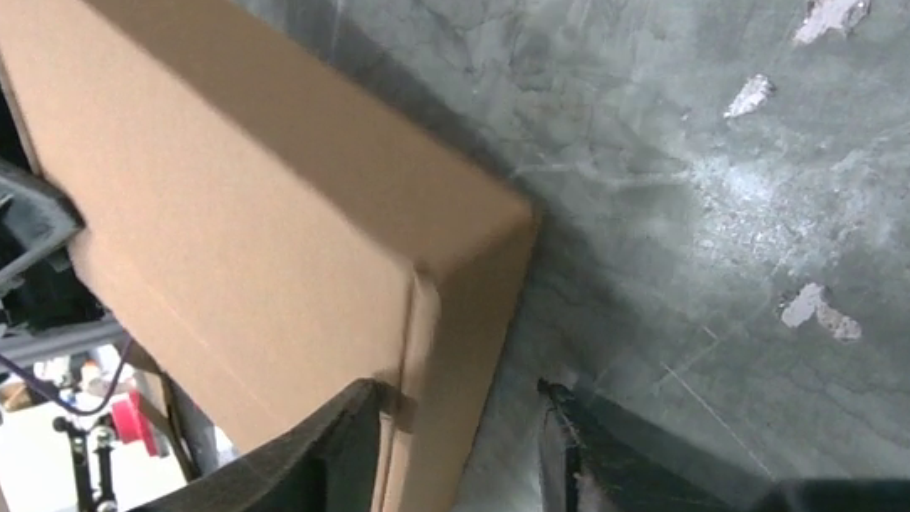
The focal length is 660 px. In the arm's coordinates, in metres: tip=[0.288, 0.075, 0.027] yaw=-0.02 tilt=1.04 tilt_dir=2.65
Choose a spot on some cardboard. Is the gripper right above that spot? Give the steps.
Cardboard: at (287, 242)
Where the gripper would land: (470, 388)
Offset right in the picture ≈ -0.035 m
Offset up in the picture ≈ 0.029 m
Picture right, in the arm's axes = (cos(yaw), sin(yaw)) = (cos(-0.02), sin(-0.02)) = (1.000, -0.020)
Picture up, in the arm's axes = (-sin(yaw), cos(yaw)) = (0.020, 1.000)
Move = offset right × picture right + offset up × picture up = -0.035 × (1.000, -0.020) + 0.029 × (0.020, 1.000) = (-0.034, 0.030) m
New position = tip + move = (0.288, 0.075) + (-0.034, 0.030) = (0.254, 0.105) m
Length of the move = √((-0.034)² + 0.030²) = 0.045 m
Lined up (within 0.02 m)? 0.045 ≥ 0.02, so no
